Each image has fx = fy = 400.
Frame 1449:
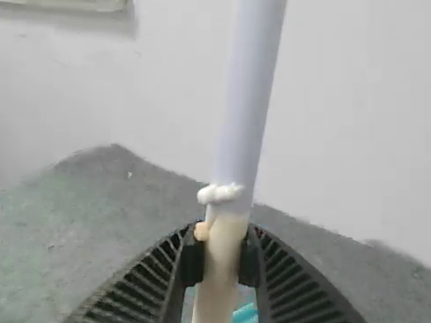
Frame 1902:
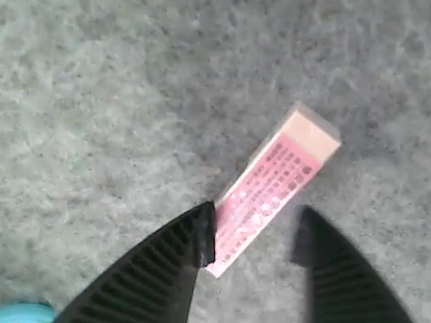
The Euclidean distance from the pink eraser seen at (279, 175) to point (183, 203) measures 1.4 inches.
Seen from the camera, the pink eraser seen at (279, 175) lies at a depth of 4.9 inches.
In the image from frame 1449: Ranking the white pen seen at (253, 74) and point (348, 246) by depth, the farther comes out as point (348, 246).
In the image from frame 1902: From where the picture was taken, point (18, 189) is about 5.6 inches away.
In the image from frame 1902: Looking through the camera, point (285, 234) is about 5.4 inches away.
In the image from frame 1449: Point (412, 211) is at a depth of 18.7 inches.
